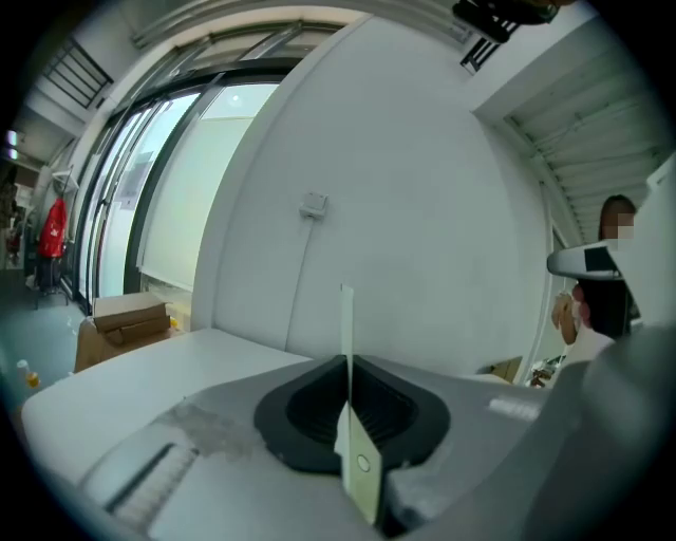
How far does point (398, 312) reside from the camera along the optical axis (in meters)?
0.573

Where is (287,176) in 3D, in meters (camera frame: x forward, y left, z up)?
(0.512, 0.202, 0.353)

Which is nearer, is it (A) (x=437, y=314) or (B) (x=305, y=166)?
(B) (x=305, y=166)

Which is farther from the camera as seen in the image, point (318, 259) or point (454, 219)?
point (454, 219)

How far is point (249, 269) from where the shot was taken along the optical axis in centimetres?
49.8

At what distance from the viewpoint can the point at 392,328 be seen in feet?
1.866

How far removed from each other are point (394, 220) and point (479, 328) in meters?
0.694

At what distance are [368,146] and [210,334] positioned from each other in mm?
918

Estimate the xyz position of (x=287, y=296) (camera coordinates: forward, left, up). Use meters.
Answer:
(0.517, 0.187, -0.077)

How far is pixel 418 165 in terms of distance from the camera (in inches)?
22.88

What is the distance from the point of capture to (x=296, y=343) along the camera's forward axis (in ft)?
1.710

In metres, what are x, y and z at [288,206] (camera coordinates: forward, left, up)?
(0.516, 0.190, 0.235)

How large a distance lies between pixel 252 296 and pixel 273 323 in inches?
4.60

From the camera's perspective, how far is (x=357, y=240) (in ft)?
1.813

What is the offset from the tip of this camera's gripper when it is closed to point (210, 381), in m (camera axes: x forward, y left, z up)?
(0.139, 0.300, -0.186)

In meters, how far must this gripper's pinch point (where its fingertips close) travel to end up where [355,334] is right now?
0.471

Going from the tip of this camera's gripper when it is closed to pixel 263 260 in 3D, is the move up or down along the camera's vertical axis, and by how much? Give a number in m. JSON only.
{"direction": "up", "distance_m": 0.098}

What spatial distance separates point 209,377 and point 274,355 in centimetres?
20.4

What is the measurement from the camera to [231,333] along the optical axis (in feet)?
1.589

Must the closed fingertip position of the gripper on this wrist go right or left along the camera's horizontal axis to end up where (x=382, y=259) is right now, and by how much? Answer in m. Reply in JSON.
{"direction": "right", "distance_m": 0.136}

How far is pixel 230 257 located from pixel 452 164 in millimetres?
1064

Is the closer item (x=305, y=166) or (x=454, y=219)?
(x=305, y=166)

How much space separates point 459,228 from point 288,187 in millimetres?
740

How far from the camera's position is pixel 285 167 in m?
0.509

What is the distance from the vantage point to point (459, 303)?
61.7cm
